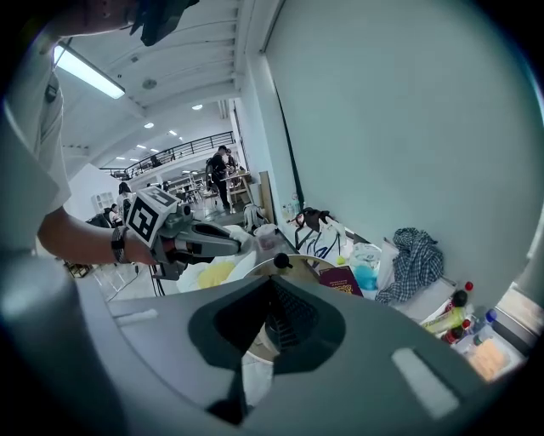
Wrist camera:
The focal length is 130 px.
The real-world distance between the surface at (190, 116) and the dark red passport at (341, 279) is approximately 7.64 metres.
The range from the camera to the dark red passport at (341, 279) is 0.51 metres.
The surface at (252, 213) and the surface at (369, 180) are 1.77 metres apart.
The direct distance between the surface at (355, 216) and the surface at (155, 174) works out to 8.08 metres.
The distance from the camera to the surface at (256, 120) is 1.52 metres.
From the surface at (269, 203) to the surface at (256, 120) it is 1.26 metres.
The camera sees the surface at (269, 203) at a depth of 2.10 metres.
